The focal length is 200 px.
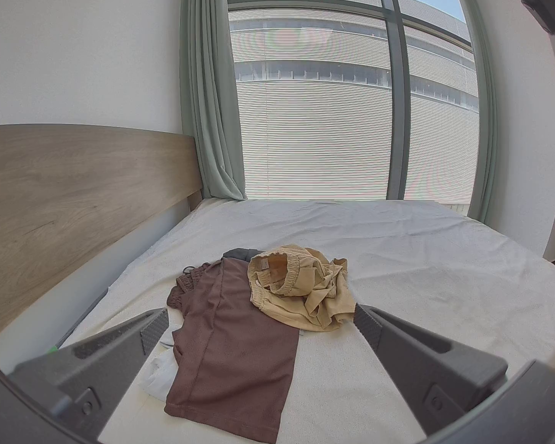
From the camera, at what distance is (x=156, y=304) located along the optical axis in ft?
1.406

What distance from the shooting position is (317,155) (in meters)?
1.501

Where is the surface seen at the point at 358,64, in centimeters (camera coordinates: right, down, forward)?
(69.0, -126.2, 127.9)

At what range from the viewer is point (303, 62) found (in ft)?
4.109

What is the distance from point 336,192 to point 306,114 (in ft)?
2.201

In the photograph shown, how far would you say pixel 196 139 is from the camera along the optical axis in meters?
1.237

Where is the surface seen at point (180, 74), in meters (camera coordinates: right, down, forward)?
(-0.657, -1.029, 1.055)

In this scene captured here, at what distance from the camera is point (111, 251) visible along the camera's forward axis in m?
0.526

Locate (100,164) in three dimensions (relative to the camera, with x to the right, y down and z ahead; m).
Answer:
(-0.557, -0.177, 0.465)

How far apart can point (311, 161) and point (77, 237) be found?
58.71 inches

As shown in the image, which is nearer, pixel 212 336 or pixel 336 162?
pixel 212 336

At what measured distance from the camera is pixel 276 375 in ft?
0.972

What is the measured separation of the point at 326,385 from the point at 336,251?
0.505 metres

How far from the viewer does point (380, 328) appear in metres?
0.074

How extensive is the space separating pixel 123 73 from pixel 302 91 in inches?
47.59

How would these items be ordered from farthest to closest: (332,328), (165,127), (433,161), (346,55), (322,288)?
1. (433,161)
2. (346,55)
3. (165,127)
4. (322,288)
5. (332,328)

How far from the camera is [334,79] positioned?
1.312 m

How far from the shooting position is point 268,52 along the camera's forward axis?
120.4cm

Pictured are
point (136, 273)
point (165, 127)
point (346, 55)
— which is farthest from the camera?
point (346, 55)

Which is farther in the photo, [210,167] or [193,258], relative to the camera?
[210,167]

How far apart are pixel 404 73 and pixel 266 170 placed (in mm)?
1399

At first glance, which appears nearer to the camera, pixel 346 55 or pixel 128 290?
pixel 128 290

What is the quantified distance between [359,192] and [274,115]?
952 millimetres
